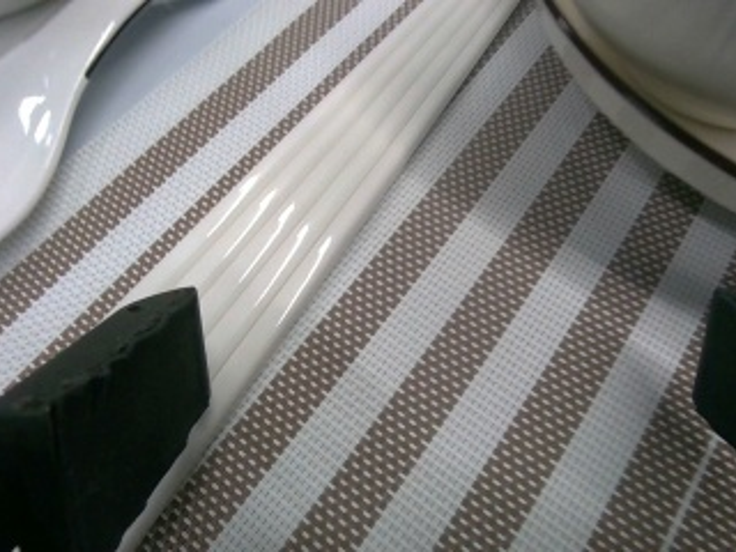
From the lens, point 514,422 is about 9.9 cm away.
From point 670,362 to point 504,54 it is 9.4 cm.
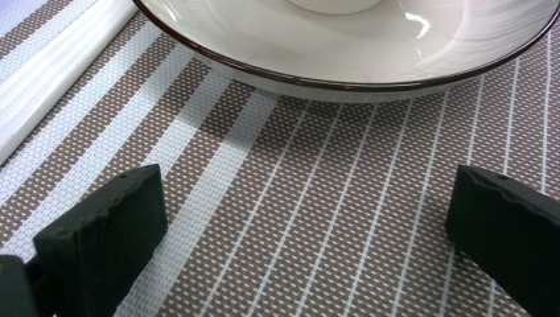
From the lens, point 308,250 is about 9.2 cm away.
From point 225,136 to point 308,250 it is 5.2 cm.
